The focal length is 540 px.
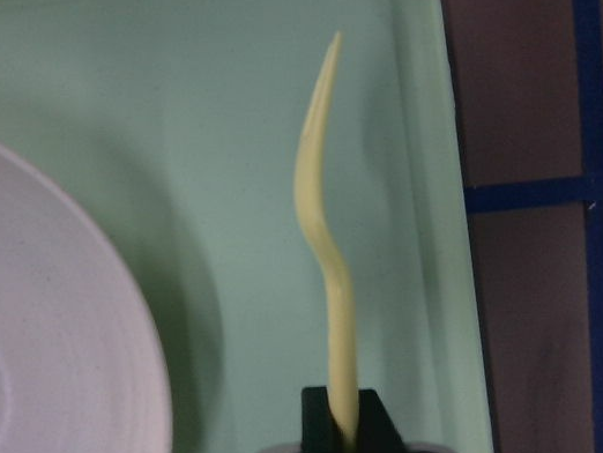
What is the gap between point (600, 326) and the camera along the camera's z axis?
198 millimetres

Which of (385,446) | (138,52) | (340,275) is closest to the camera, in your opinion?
(385,446)

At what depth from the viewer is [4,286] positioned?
0.617ft

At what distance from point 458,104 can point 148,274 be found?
0.418ft

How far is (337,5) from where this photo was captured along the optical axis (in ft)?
0.625

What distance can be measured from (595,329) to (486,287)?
4.4 cm

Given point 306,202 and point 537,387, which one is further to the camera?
point 537,387

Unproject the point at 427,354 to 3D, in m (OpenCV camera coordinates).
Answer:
(0.046, 0.047, 0.196)

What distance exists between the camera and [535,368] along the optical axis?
19.8 cm

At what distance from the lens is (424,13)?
0.188 metres

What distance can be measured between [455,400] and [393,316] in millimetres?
38

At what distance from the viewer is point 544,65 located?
0.635 ft

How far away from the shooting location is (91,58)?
0.190 m

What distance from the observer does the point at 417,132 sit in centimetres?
19.2

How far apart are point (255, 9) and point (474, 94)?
8.4cm

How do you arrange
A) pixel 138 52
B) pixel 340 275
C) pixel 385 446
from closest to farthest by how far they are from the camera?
pixel 385 446
pixel 340 275
pixel 138 52

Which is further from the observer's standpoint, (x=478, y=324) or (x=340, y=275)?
(x=478, y=324)

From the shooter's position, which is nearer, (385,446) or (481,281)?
(385,446)

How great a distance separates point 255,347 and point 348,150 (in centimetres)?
7.9

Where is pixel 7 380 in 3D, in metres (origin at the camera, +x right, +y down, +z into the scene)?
(-0.105, 0.055, 0.191)

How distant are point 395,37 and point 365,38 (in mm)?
11

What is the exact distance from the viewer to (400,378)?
0.196 meters

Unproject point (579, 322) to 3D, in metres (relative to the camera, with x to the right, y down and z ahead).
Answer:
(0.103, 0.036, 0.198)
